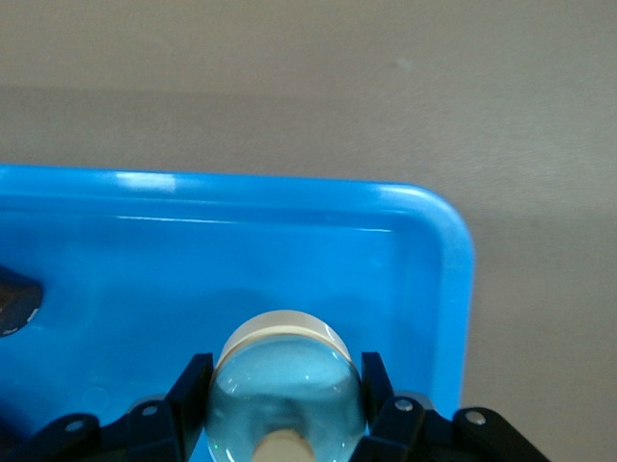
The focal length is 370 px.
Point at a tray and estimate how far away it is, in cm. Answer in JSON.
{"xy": [150, 262], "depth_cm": 20.2}
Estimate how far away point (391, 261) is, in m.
0.196
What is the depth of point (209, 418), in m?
0.127
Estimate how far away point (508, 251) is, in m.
0.197
